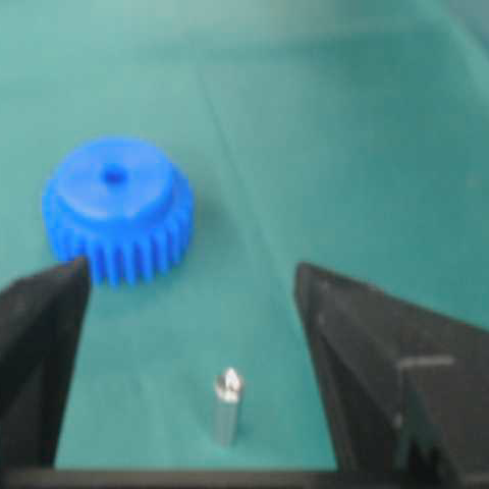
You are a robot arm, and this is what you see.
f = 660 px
The gear — how wide is it in reality, in centimetres?
Answer: 7.9
Report the depth value at the shaft. In centimetres, please.
Answer: 26.5
